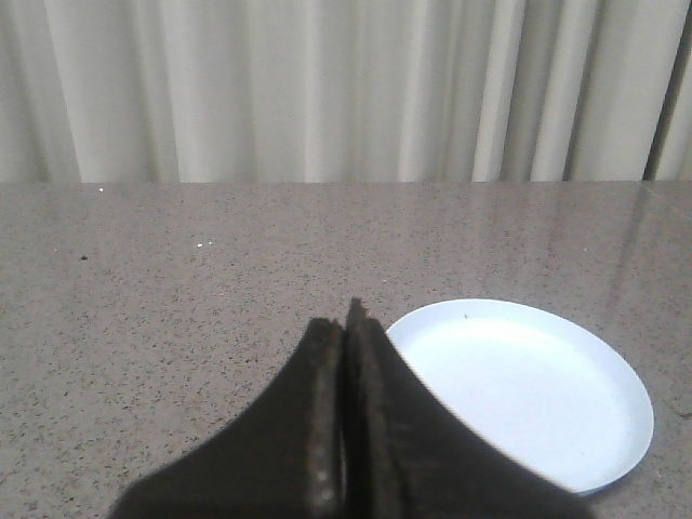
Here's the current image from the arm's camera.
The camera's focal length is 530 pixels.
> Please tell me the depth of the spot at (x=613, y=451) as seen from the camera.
It's about 13.1 inches away.
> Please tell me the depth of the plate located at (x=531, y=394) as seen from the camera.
It's about 15.0 inches away.
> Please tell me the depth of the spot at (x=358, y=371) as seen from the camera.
It's about 3.9 inches away.
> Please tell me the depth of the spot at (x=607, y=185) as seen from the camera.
It's about 29.1 inches away.
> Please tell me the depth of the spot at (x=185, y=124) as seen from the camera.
It's about 28.2 inches away.
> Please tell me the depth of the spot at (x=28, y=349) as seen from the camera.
It's about 16.6 inches away.
